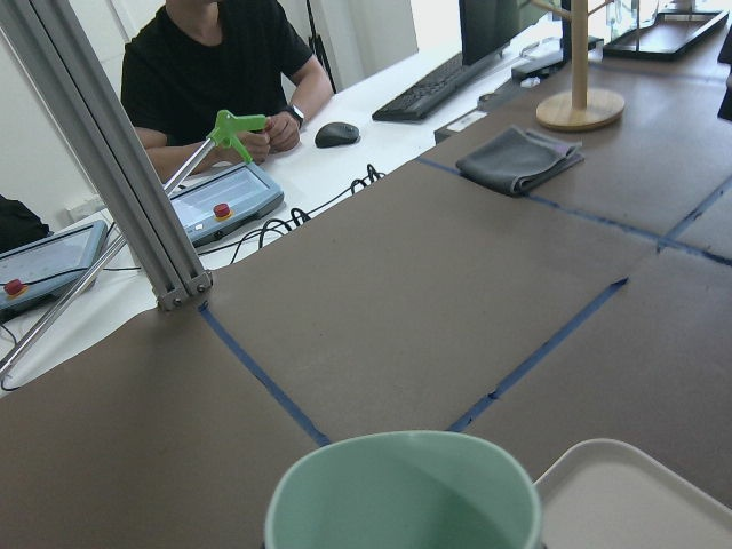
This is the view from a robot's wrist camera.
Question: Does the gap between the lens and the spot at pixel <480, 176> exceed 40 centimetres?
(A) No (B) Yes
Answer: B

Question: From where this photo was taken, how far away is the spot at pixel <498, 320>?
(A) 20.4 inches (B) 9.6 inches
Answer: A

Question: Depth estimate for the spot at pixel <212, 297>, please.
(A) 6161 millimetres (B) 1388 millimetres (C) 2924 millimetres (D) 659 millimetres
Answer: D

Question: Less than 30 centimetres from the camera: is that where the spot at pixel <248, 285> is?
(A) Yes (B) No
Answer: B

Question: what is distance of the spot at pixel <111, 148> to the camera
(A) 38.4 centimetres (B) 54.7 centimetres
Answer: B

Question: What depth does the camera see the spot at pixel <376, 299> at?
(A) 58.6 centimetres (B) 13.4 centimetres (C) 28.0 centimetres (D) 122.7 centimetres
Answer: A

